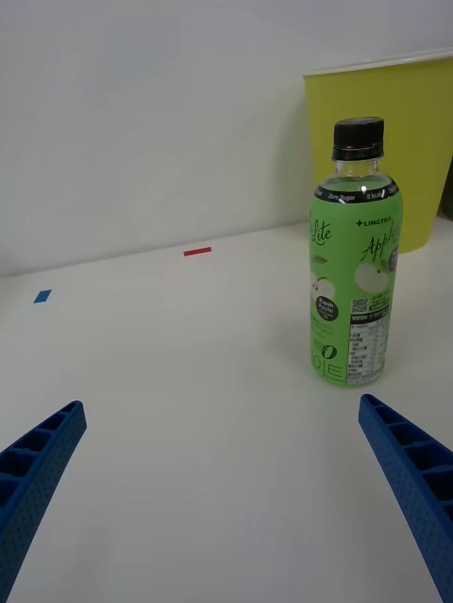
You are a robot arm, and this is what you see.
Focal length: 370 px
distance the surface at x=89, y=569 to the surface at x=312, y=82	517 millimetres
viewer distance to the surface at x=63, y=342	445 millimetres
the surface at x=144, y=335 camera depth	431 millimetres
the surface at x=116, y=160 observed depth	562 millimetres
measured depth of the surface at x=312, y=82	441 millimetres
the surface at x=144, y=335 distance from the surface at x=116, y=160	296 millimetres
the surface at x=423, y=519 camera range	93 millimetres
